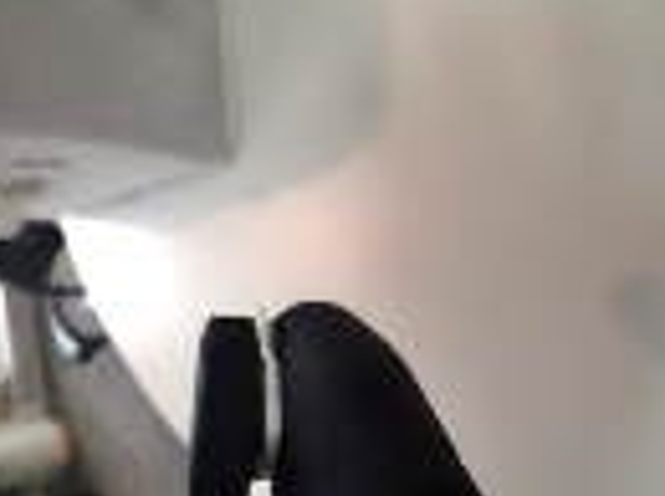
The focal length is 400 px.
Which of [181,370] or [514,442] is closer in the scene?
[514,442]

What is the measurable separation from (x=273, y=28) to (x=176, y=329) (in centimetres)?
19.1

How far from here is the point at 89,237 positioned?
27.3 centimetres

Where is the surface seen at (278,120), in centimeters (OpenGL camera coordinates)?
(-2.6, 6.7, -20.0)

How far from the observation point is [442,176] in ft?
0.559

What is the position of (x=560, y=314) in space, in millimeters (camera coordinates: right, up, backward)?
(92, -26, -153)

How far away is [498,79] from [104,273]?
10.87 inches

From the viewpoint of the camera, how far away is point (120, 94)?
15.2 centimetres

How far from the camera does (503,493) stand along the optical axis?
6.29 inches

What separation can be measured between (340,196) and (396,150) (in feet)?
0.109

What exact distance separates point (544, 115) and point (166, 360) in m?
0.248

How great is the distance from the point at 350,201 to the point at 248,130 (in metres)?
0.071

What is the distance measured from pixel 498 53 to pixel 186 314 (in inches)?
8.47

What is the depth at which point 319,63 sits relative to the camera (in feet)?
0.622

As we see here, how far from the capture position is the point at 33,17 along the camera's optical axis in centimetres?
11.2

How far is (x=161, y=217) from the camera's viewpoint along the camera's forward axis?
237 millimetres

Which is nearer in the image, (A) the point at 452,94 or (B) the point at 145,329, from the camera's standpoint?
(A) the point at 452,94

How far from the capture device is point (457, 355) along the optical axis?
0.170 m

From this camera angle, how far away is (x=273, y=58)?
200mm

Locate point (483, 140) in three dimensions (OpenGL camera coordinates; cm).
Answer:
(6.4, 4.3, -16.3)

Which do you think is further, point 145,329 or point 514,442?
point 145,329
